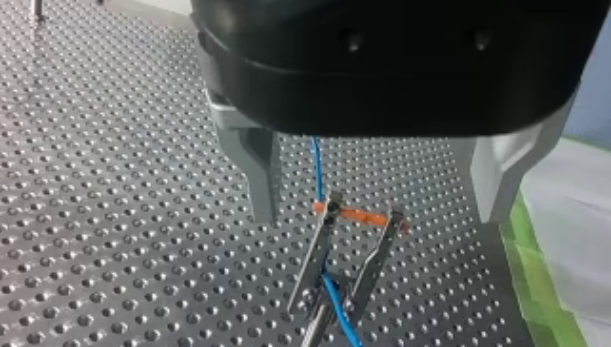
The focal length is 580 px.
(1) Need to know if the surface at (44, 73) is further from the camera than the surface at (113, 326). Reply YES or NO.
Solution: YES
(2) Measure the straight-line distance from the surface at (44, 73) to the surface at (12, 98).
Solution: about 6.2 centimetres
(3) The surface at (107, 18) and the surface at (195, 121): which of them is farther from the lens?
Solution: the surface at (107, 18)
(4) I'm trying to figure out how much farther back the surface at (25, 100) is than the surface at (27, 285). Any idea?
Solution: about 17.2 centimetres
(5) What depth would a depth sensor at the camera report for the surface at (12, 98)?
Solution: about 54.1 centimetres
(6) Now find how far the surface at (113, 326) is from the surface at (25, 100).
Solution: about 28.0 centimetres
